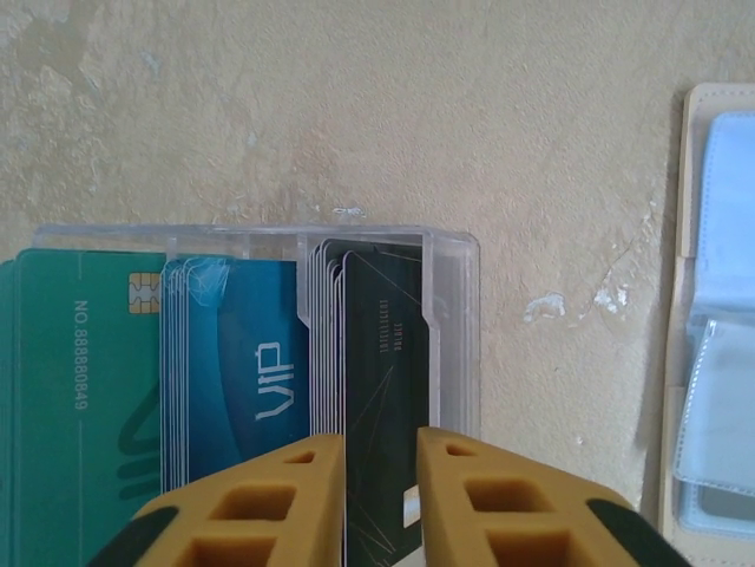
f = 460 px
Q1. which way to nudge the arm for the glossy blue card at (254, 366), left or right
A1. left

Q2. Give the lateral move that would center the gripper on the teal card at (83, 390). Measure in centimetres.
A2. From here, 7.4 centimetres left.

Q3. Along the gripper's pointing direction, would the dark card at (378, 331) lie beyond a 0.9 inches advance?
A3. Yes.

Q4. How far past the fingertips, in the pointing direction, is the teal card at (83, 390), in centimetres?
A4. That'd be 2.1 centimetres.

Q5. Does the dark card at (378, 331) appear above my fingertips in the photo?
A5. Yes.

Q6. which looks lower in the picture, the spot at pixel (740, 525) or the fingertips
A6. The spot at pixel (740, 525) is lower in the picture.

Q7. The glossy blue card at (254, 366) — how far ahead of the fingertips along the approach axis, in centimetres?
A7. Roughly 3.2 centimetres.

